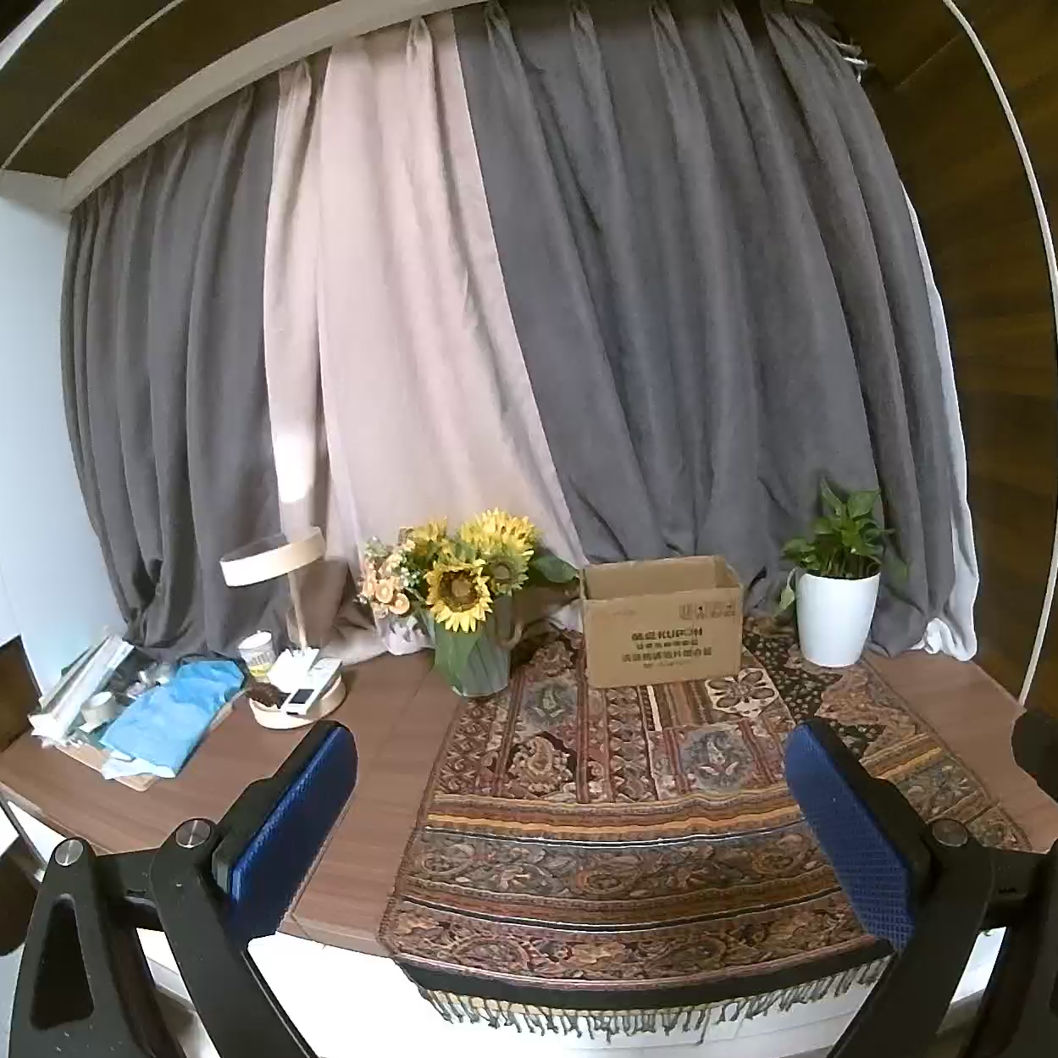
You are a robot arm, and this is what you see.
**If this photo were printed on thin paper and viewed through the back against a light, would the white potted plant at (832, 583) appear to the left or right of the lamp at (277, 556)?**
left

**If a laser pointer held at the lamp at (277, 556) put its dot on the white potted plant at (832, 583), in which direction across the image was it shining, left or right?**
right

